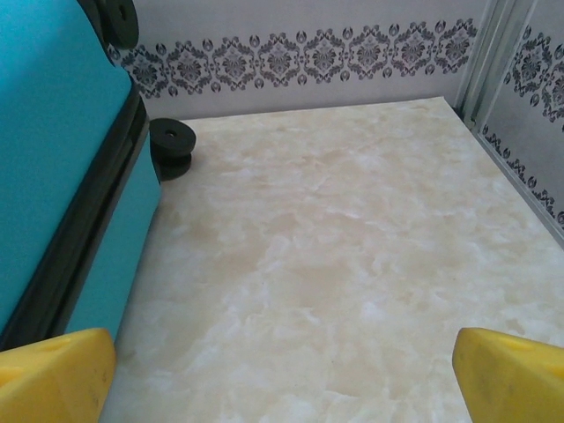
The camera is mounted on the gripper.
Question: how far from the black wheel at [173, 138] are the gripper tips right now
Reply in plain English.
Answer: roughly 13.5 inches

